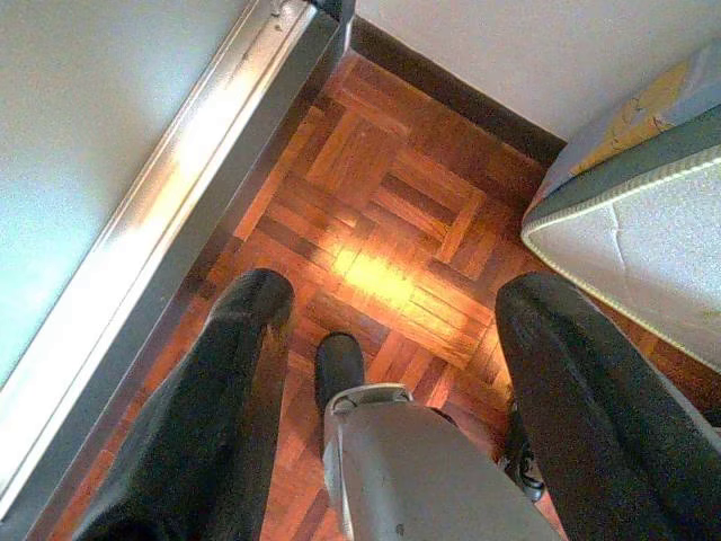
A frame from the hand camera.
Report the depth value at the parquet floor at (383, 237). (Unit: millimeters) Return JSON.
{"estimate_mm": 673}

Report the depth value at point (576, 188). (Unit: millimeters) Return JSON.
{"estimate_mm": 465}

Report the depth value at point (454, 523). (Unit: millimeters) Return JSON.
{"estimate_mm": 152}

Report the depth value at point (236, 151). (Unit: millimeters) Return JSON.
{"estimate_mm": 576}

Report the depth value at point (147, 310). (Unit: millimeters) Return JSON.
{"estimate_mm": 542}

